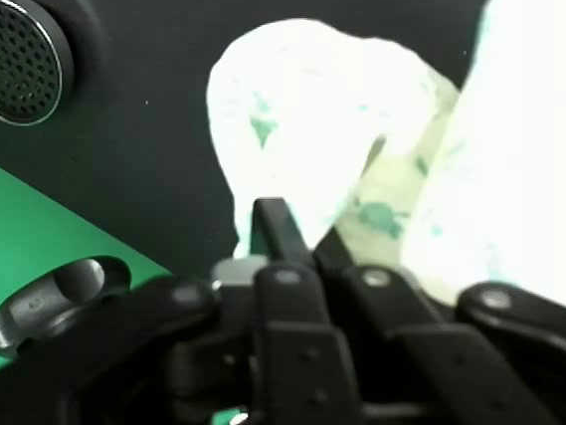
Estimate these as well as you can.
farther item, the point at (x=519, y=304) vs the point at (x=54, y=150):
the point at (x=54, y=150)
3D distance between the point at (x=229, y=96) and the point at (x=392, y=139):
0.043 m
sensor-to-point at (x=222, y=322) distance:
0.124 m
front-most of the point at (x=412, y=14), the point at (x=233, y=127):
the point at (x=233, y=127)
